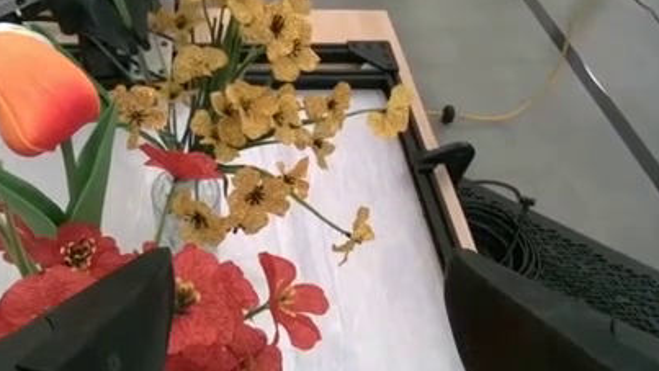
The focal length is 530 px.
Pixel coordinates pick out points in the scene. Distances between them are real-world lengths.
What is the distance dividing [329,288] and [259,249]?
0.082 meters

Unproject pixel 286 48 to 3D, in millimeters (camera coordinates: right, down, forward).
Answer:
(-25, -79, 303)

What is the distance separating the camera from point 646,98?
2.266 metres

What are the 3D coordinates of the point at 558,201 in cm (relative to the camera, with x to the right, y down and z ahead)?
(73.8, 5.3, 182.7)

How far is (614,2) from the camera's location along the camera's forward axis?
2.726 meters

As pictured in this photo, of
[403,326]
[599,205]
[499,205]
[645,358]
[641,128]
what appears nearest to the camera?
[645,358]

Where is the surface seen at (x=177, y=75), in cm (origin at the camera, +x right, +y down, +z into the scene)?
(-9.5, -6.8, 32.0)

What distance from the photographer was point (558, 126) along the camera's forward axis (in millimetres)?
2071

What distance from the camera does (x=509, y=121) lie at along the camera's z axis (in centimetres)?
204.4

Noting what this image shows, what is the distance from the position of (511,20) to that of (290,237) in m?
2.254

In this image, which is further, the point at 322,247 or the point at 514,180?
the point at 514,180

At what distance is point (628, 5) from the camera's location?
8.931 ft

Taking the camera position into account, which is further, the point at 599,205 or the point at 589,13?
the point at 589,13

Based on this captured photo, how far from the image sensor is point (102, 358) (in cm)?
6.6

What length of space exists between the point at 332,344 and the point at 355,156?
0.784 feet

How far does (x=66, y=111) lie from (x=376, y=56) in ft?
1.983

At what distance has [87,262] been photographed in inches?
7.37

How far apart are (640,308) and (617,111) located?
148.3 cm

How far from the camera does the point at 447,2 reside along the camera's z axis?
2.497 metres

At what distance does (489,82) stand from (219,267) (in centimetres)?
216.9

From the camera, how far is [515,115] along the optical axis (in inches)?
81.51

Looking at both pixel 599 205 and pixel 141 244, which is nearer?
pixel 141 244

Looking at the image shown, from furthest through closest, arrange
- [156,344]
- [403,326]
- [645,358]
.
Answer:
[403,326], [156,344], [645,358]
